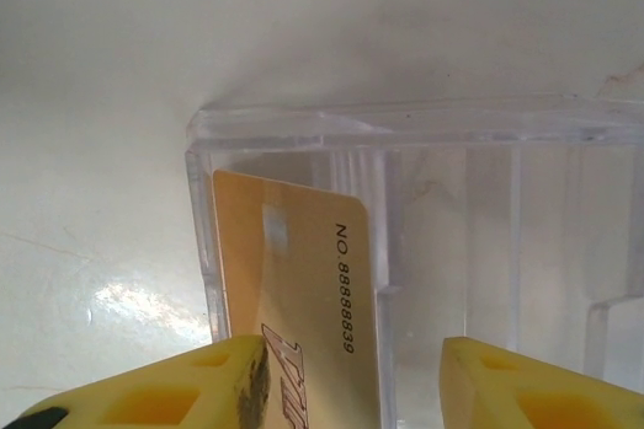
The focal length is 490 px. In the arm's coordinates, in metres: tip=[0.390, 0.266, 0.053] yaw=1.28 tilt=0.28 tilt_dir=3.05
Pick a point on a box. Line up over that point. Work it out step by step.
Box: pixel (565, 231)
Going straight down, the gripper lands at: (355, 358)
Offset right in the image ≈ 0.052 m
Offset up in the image ≈ 0.015 m
Image right, in the arm's axes = (cos(yaw), sin(yaw)) = (cos(1.28), sin(1.28)) = (0.287, 0.958)
Image up, in the arm's axes = (-sin(yaw), cos(yaw)) = (-0.958, 0.287)
Move = offset right × image right + offset up × image up = 0.052 × (0.287, 0.958) + 0.015 × (-0.958, 0.287) = (0.001, 0.054) m
Goal = tip + move = (0.390, 0.266) + (0.001, 0.054) = (0.391, 0.320) m
Distance to move = √(0.001² + 0.054²) = 0.054 m
Already lined up (within 0.02 m)? 0.054 ≥ 0.02, so no
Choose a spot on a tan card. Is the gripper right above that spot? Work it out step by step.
Tan card: pixel (294, 253)
Going straight down, the gripper lands at: (355, 358)
Offset right in the image ≈ -0.012 m
Offset up in the image ≈ 0.019 m
Image right, in the arm's axes = (cos(yaw), sin(yaw)) = (cos(1.28), sin(1.28)) = (0.287, 0.958)
Image up, in the arm's axes = (-sin(yaw), cos(yaw)) = (-0.958, 0.287)
Move = offset right × image right + offset up × image up = -0.012 × (0.287, 0.958) + 0.019 × (-0.958, 0.287) = (-0.022, -0.006) m
Goal = tip + move = (0.390, 0.266) + (-0.022, -0.006) = (0.368, 0.260) m
Distance to move = √((-0.022)² + (-0.006)²) = 0.023 m
Lined up (within 0.02 m)? 0.023 ≥ 0.02, so no
